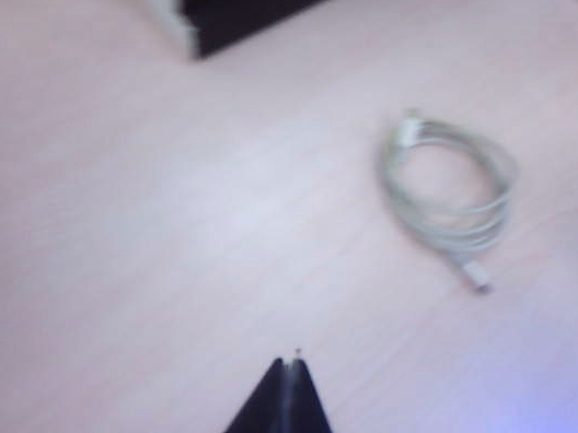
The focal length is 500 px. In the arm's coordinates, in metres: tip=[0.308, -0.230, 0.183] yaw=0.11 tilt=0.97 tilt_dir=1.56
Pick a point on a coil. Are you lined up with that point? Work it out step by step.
Coil: pixel (451, 190)
Spot straight below the gripper: (256, 395)
Error right in the image ≈ 0.106 m
Error up in the image ≈ 0.116 m
Image right, in the arm's axes = (cos(yaw), sin(yaw)) = (cos(0.11), sin(0.11)) = (0.994, 0.110)
Image up, in the arm's axes = (-sin(yaw), cos(yaw)) = (-0.110, 0.994)
Move = error right × image right + error up × image up = 0.106 × (0.994, 0.110) + 0.116 × (-0.110, 0.994) = (0.093, 0.127) m
New position = tip + move = (0.308, -0.230) + (0.093, 0.127) = (0.401, -0.103) m
Length of the move = √(0.093² + 0.127²) = 0.157 m
Lined up (within 0.02 m)? 0.157 ≥ 0.02, so no
